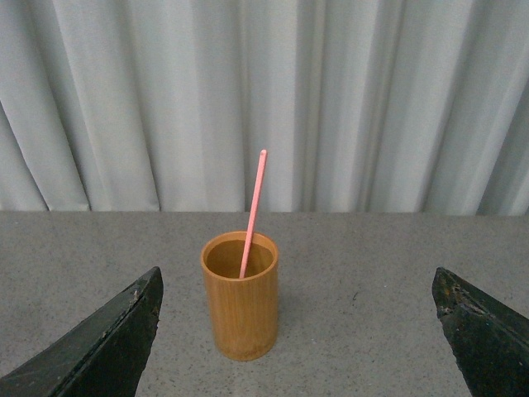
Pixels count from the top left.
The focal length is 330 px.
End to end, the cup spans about 0.147 m.
